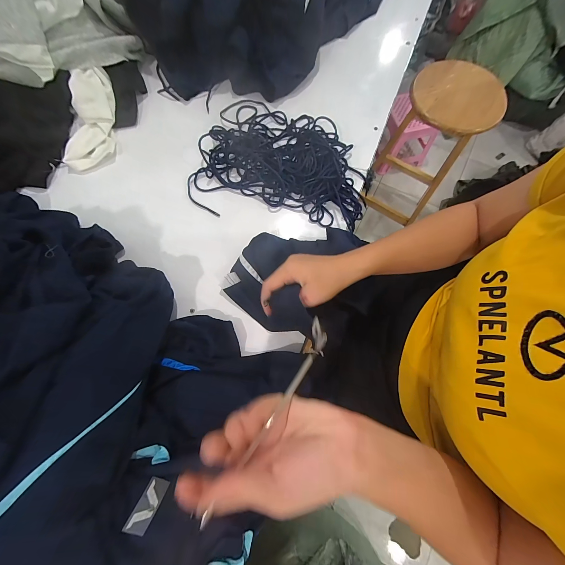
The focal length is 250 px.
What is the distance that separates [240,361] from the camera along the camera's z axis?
42.3 centimetres

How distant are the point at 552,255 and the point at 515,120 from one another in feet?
6.643

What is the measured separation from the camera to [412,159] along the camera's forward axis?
142.0 cm

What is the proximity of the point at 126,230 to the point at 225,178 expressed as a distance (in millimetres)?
233

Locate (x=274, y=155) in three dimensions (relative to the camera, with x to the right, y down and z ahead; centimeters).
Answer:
(-1.8, -27.0, 52.5)

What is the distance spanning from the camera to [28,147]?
1.692 feet

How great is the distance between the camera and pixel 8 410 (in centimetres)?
25.7

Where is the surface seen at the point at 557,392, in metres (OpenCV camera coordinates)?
(0.184, 0.074, 0.166)

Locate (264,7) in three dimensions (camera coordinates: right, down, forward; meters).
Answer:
(-0.038, -0.592, 0.533)

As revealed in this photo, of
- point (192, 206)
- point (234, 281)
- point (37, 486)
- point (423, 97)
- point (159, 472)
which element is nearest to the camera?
point (37, 486)

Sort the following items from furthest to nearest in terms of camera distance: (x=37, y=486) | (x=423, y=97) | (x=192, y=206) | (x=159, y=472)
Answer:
(x=423, y=97), (x=192, y=206), (x=159, y=472), (x=37, y=486)

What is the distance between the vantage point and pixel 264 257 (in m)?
0.431

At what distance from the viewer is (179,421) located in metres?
0.371

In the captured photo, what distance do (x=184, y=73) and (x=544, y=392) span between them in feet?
2.665

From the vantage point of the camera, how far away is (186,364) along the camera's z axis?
0.408m

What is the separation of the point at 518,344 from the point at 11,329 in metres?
0.507

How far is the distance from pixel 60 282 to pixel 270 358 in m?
0.327

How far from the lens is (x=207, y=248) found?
49.5 centimetres

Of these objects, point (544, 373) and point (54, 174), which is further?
point (54, 174)

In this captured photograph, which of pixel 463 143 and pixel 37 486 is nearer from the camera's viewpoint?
pixel 37 486

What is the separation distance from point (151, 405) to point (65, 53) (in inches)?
27.64

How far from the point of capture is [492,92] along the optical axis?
0.764 metres

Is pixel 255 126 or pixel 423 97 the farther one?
pixel 423 97
